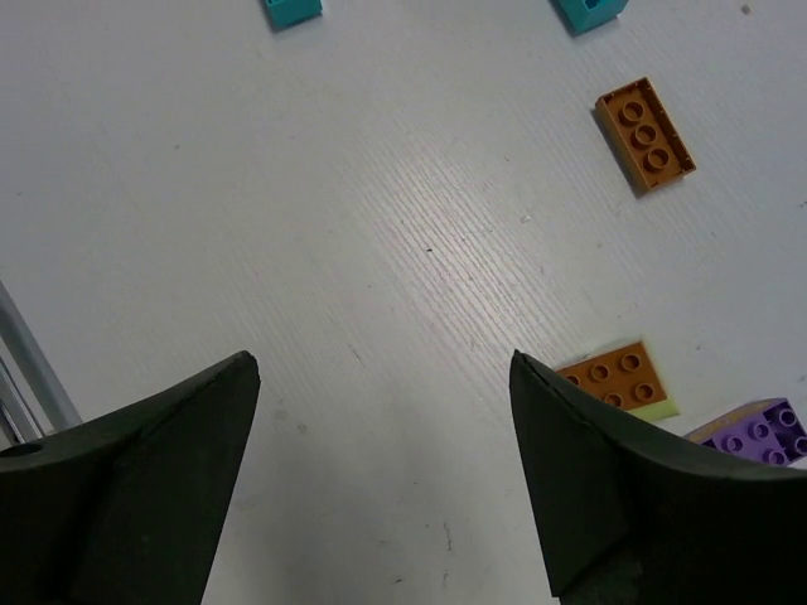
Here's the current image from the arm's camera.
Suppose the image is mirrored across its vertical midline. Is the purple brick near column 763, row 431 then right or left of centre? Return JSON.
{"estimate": "left"}

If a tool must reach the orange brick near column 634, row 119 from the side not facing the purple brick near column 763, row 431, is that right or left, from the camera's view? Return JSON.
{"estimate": "left"}

